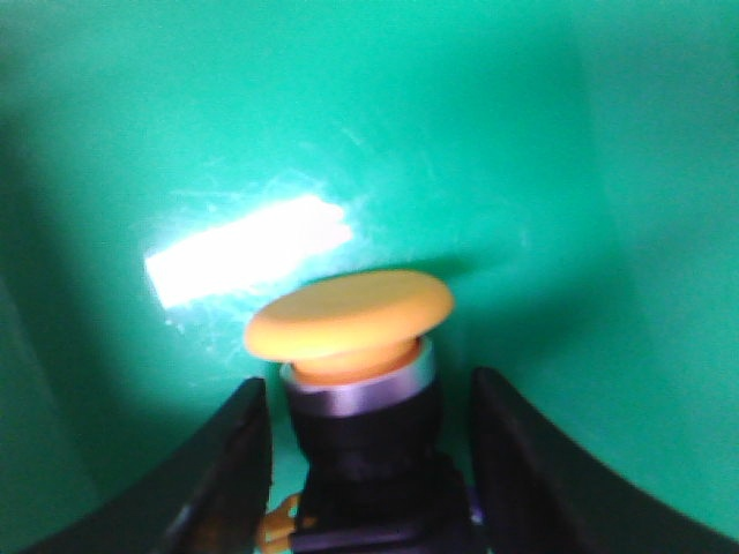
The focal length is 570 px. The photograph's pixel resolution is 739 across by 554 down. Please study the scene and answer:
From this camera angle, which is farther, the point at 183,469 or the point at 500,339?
the point at 500,339

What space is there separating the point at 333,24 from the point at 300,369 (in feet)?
0.23

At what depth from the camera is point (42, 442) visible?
0.13m

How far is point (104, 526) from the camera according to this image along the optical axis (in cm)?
6.9

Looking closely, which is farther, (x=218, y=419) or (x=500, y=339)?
(x=500, y=339)

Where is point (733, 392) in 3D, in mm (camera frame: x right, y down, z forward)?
(81, 29, 126)

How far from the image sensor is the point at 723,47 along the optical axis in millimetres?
116

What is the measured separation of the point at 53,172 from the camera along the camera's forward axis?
12.1cm

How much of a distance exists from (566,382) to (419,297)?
47 millimetres

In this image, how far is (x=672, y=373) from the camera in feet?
0.42

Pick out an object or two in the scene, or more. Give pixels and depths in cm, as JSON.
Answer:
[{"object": "button", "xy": [352, 317], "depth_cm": 9.7}]

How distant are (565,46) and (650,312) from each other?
0.06 m

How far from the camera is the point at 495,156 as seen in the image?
0.12 meters

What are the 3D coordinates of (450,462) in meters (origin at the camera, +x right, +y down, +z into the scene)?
(0.014, 0.033, 0.095)

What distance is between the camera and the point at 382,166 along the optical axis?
120 mm

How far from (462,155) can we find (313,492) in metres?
0.07

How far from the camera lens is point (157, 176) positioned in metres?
0.12
